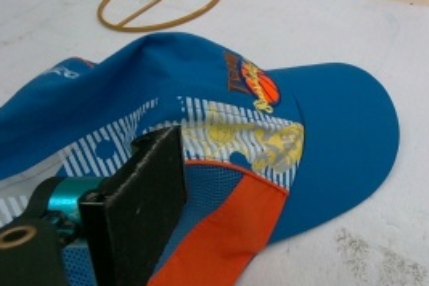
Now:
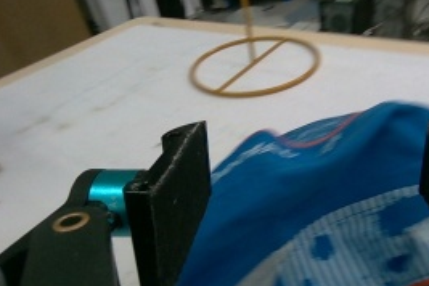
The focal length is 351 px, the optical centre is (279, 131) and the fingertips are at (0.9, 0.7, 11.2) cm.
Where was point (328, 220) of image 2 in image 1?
[107, 131]
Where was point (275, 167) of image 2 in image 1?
[39, 83]
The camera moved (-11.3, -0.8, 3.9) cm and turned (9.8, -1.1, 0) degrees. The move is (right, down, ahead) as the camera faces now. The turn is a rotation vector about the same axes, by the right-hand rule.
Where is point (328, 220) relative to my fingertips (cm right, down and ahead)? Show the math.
Same point in image 1: (107, 131)
Lens distortion: small
Without the rotation = (107, 131) rotated by (-9.8, 1.1, 0) degrees = (113, 191)
Disparity in x = 113 − 328 = -215 px
Pixels from centre = 113 − 279 = -166 px
Depth = (focal length × move right − pixels from centre × move ahead) ÷ disparity = (351 × (-11.3) − (-166) × 3.9) ÷ (-215) = (-3966.3 − (-647.4)) ÷ (-215) = -3318.9 ÷ (-215) = 15.4 cm
Right of the camera = (x − centre x) × depth ÷ focal length = (328 − 279) × 15.4 ÷ 351 = 2.1 cm
Down from the camera = (y − centre y) × depth ÷ focal length = (220 − 131) × 15.4 ÷ 351 = 3.9 cm
Offset = (right, down, depth) − fingertips = (2.1, 3.9, 15.4) − (0.9, 0.7, 11.2) = (1.2, 3.2, 4.2) cm
Between the fingers? no
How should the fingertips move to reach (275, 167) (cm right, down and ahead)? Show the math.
Same point in image 1: (39, 83)
Lens distortion: small
Without the rotation = (39, 83) rotated by (-9.8, 1.1, 0) degrees = (51, 144)
Disparity in x = 51 − 275 = -224 px
Pixels from centre = 51 − 279 = -228 px
Depth = (focal length × move right − pixels from centre × move ahead) ÷ disparity = (351 × (-11.3) − (-228) × 3.9) ÷ (-224) = (-3966.3 − (-889.2)) ÷ (-224) = -3077.1 ÷ (-224) = 13.7 cm
Right of the camera = (x − centre x) × depth ÷ focal length = (275 − 279) × 13.7 ÷ 351 = -0.2 cm
Down from the camera = (y − centre y) × depth ÷ focal length = (167 − 131) × 13.7 ÷ 351 = 1.4 cm
Offset = (right, down, depth) − fingertips = (-0.2, 1.4, 13.7) − (0.9, 0.7, 11.2) = (-1.1, 0.7, 2.5) cm
Between the fingers? no
